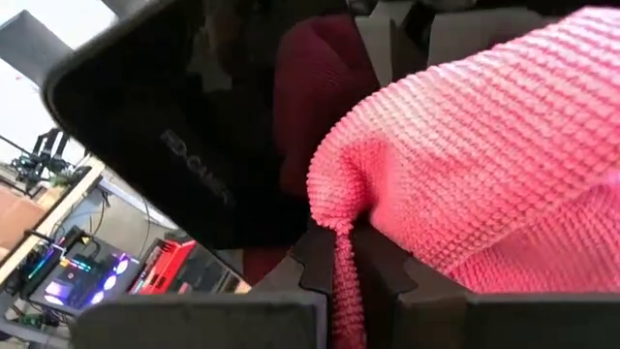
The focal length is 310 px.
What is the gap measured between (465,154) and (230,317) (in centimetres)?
6.2

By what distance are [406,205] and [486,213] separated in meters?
0.019

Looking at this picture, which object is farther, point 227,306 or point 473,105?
point 473,105

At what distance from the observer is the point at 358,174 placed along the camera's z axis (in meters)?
0.088

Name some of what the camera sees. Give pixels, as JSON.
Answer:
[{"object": "flat black phone", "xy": [185, 145]}]

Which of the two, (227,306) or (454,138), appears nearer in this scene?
(227,306)

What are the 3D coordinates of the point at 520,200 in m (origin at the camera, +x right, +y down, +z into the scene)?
(0.045, 0.005, 0.068)

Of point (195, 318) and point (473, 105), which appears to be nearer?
point (195, 318)

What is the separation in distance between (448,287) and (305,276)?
0.091 ft

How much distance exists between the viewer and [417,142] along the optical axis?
0.248ft

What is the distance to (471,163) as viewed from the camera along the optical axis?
0.235 ft

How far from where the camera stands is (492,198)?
7.0 cm

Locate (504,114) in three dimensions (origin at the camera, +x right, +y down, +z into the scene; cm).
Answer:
(4.2, -1.4, 6.8)

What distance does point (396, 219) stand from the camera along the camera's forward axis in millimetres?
84

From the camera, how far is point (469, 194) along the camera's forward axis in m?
0.073

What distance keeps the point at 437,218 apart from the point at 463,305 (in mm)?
43

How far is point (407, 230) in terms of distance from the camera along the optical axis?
82 millimetres

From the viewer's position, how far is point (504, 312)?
3.5 cm
